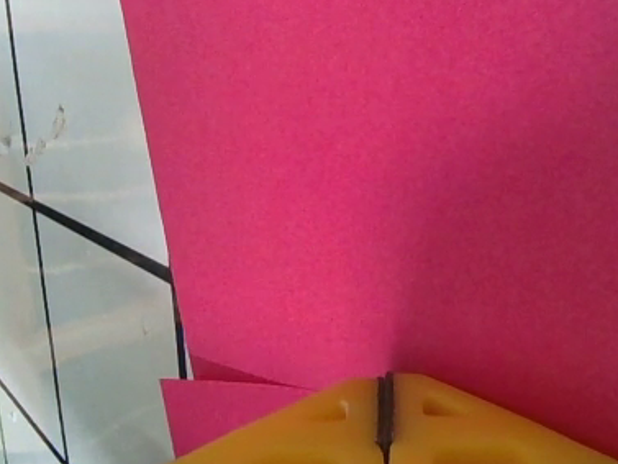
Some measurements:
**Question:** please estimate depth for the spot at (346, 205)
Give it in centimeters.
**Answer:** 10

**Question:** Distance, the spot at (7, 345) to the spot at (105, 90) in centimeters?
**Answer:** 18

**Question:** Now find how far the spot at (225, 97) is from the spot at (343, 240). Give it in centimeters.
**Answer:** 4

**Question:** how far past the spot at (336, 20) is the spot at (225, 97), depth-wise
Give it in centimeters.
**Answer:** 3

